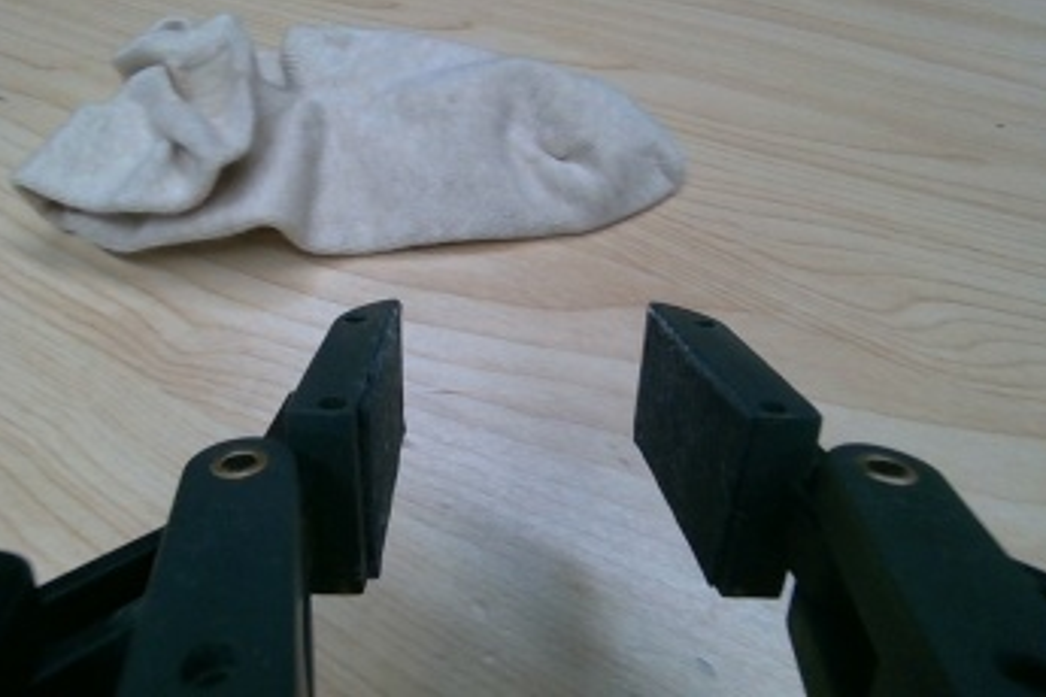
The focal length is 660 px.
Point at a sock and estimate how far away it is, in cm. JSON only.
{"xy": [432, 143], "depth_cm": 18.5}
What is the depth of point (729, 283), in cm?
17.4
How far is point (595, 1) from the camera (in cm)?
26.6
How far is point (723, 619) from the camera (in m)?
0.124
